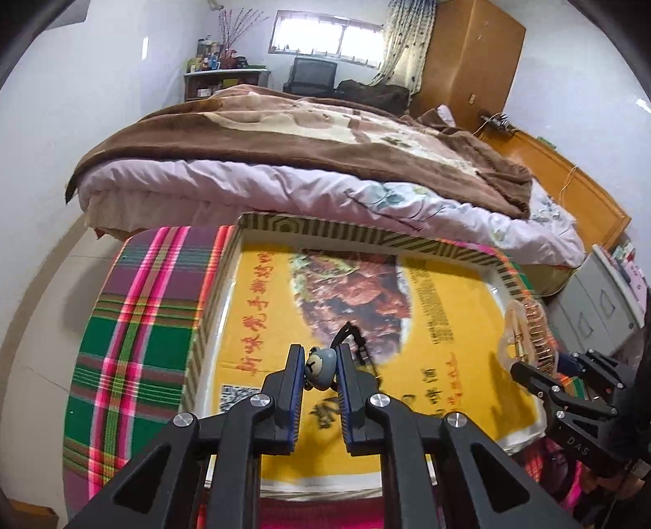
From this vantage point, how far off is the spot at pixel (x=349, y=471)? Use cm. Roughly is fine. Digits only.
12
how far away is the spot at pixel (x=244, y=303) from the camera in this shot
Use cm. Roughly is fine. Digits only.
20
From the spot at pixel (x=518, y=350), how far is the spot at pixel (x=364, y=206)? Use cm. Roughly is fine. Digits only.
42
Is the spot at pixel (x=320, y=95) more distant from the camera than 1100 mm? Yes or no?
Yes.
